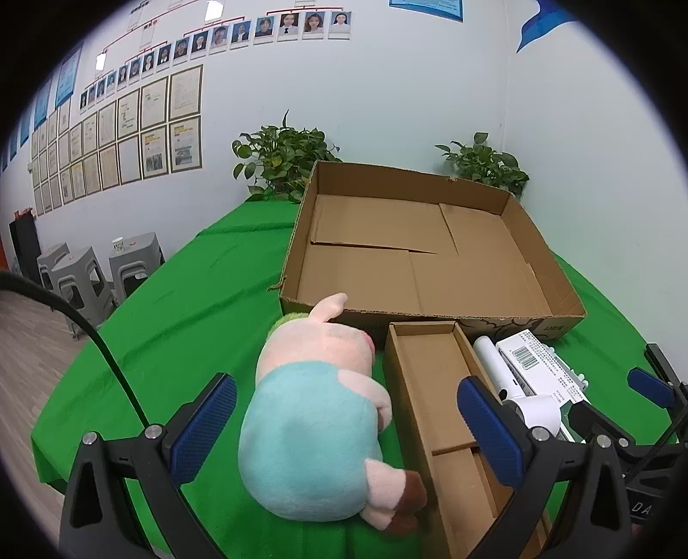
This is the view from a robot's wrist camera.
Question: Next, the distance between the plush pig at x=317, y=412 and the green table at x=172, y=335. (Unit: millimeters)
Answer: 255

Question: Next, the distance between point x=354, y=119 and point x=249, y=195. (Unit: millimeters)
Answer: 731

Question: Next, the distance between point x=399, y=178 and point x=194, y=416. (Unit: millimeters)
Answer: 501

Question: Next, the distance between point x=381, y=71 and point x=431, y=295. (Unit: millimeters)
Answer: 1296

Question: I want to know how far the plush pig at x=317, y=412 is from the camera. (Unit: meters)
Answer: 0.129

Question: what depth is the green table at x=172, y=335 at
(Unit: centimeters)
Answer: 27.9

